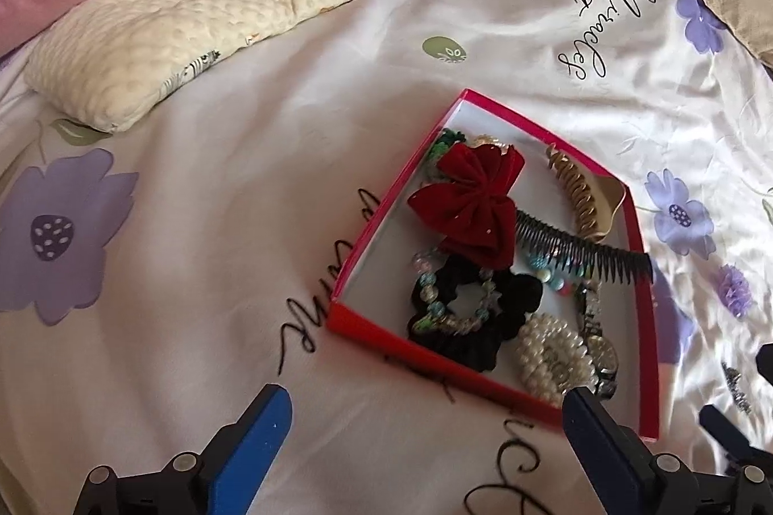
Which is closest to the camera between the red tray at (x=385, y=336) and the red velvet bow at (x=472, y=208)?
Pretty sure it's the red tray.
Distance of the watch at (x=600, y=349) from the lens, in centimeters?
Approximately 21.6 cm.
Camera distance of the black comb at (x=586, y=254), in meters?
Looks like 0.244 m.
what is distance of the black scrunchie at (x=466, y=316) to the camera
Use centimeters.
About 19.0 cm from the camera.
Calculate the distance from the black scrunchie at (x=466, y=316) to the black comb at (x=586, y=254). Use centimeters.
About 12.0 cm, straight-line.
